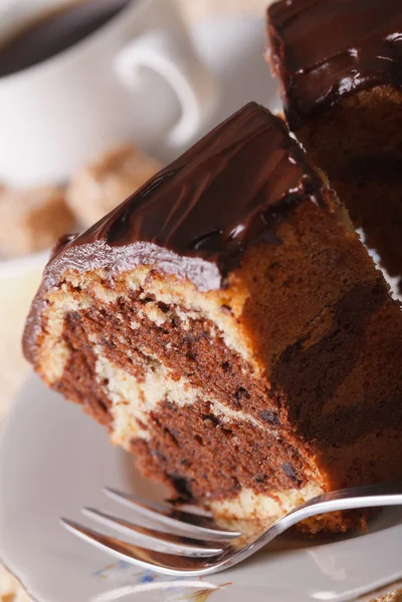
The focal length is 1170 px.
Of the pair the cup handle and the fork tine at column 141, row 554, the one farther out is the cup handle.
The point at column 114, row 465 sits 0.26 m from the camera.
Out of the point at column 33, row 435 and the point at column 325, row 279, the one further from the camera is the point at column 33, row 435.
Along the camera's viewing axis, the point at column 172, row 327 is 0.21 m out.
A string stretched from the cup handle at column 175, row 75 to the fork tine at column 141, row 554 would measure 0.13 m.
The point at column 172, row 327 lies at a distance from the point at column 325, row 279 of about 0.03 m.
